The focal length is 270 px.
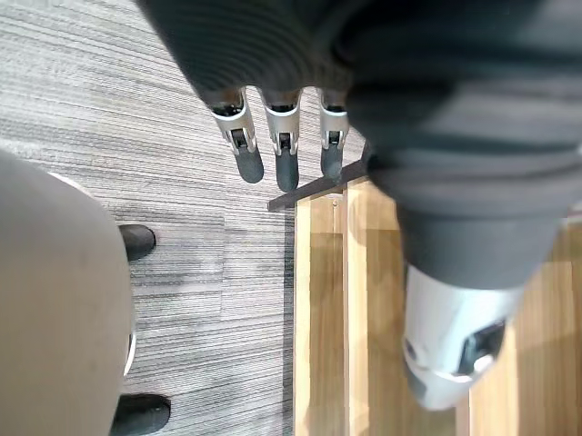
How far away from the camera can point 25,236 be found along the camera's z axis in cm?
12.9

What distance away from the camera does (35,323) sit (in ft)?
0.413

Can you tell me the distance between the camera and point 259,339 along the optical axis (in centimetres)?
59.5

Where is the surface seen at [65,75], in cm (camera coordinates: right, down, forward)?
(-39.9, -25.5, 46.5)

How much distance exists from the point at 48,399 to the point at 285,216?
0.528 meters

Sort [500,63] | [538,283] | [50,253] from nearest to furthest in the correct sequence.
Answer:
1. [500,63]
2. [50,253]
3. [538,283]

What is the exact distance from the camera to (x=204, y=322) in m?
0.544

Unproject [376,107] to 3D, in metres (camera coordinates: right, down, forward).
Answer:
(0.016, -0.025, 0.058)

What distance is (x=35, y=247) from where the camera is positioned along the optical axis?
0.132 meters

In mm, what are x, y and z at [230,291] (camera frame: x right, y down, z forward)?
(-143, 136, 571)

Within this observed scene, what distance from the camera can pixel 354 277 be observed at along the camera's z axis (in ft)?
1.265

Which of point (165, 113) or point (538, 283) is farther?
point (165, 113)

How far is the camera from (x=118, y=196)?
49.1cm

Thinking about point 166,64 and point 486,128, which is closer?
point 486,128

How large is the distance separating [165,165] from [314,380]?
50.2 cm

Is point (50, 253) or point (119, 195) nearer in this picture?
point (50, 253)

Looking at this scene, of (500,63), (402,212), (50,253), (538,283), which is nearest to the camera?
(500,63)

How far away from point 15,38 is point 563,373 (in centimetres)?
87.9

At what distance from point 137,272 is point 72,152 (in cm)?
23.1

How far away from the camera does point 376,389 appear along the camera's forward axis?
1.215ft

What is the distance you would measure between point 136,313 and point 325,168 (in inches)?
18.84

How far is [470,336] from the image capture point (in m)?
0.066

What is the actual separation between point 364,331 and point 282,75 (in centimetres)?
36.8
